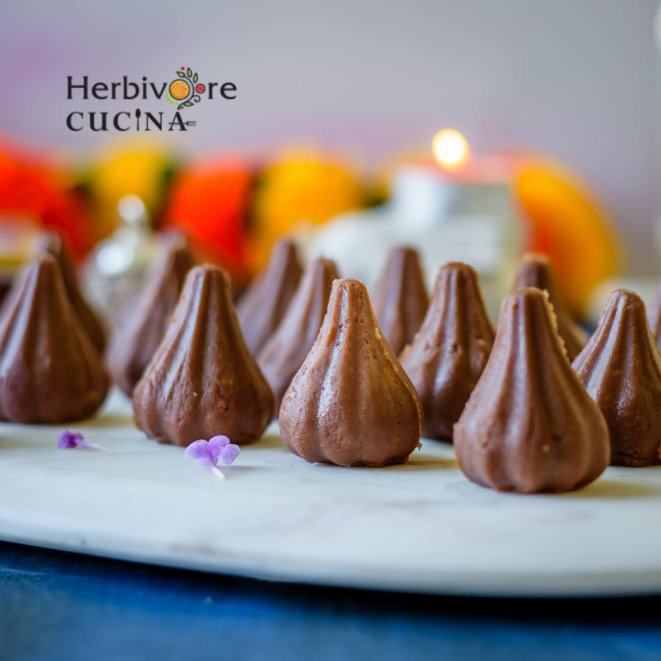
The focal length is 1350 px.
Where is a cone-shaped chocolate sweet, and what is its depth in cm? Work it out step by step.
Position in the image: (531, 410)
Endpoints: (521, 289), (537, 492)
Size in the image = sqrt((537 - 521)^2 + (492 - 289)^2) = 204 px
Actual size: about 4.2 cm
Distance from the camera = focal length * actual size / size in the image = 1350 * 4.2 / 204 = 27.8 cm
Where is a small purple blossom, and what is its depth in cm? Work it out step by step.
Position in the image: (213, 452)
Endpoints: (186, 451), (240, 451)
Size in the image = 240 - 186 = 54 px
Actual size: about 1.2 cm
Distance from the camera = focal length * actual size / size in the image = 1350 * 1.2 / 54 = 30.0 cm
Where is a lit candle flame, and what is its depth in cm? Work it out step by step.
Position in the image: (450, 148)
Endpoints: (440, 131), (461, 167)
Size in the image = sqrt((461 - 440)^2 + (167 - 131)^2) = 42 px
Actual size: about 1.3 cm
Distance from the camera = focal length * actual size / size in the image = 1350 * 1.3 / 42 = 41.8 cm
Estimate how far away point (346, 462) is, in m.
0.303
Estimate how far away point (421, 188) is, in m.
0.587
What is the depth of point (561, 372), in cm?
28.2
